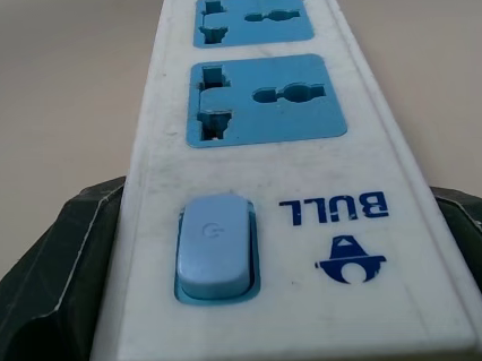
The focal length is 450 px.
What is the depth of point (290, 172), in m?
0.081
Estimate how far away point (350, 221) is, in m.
0.072
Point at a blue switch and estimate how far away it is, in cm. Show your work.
Location: (214, 238)
Edges: (214, 195), (214, 299)
Span in pixels = 299 − 195 = 104 px
Physical span ≈ 1.7 cm
Distance from the camera = focal length × physical span ÷ span in pixels = 450 × 1.7 ÷ 104 = 7.4 cm
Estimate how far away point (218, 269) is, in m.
0.064
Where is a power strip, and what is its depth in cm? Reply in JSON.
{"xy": [275, 178], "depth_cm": 8.0}
